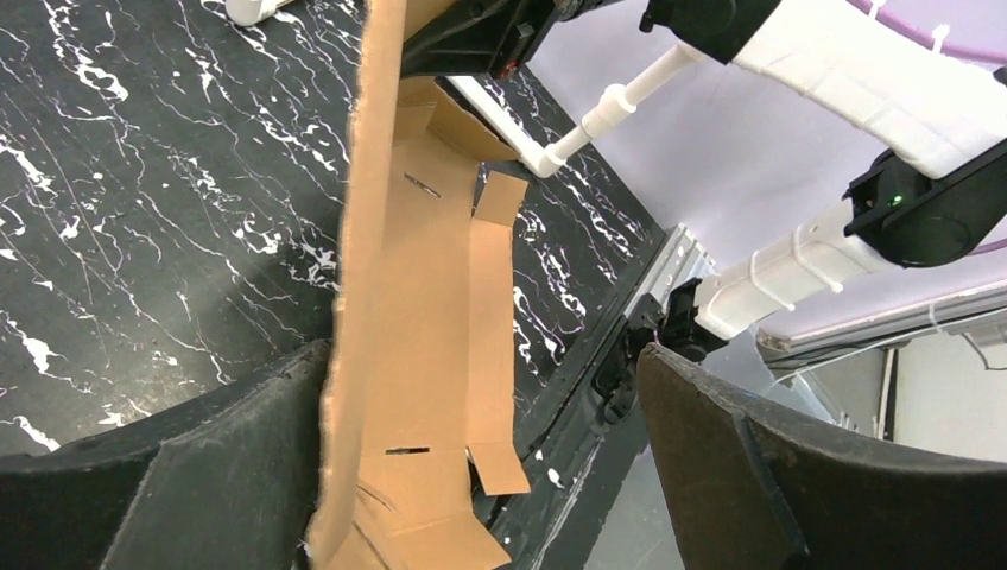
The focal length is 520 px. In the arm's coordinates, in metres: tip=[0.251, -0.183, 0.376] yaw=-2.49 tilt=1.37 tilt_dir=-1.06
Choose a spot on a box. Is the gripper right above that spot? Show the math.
Box: at (417, 398)
Going straight down, the gripper lands at: (255, 469)
Offset right in the image ≈ 0.124 m
Offset up in the image ≈ 0.068 m
Image right, in the arm's axes = (cos(yaw), sin(yaw)) = (cos(-2.49), sin(-2.49)) = (-0.795, -0.606)
Image up, in the arm's axes = (-sin(yaw), cos(yaw)) = (0.606, -0.795)
Move = offset right × image right + offset up × image up = 0.124 × (-0.795, -0.606) + 0.068 × (0.606, -0.795) = (-0.057, -0.129) m
Target = tip + move = (0.251, -0.183) + (-0.057, -0.129) = (0.194, -0.312) m
Distance to move = √((-0.057)² + (-0.129)²) = 0.141 m
Lined up (within 0.02 m)? 0.141 ≥ 0.02, so no
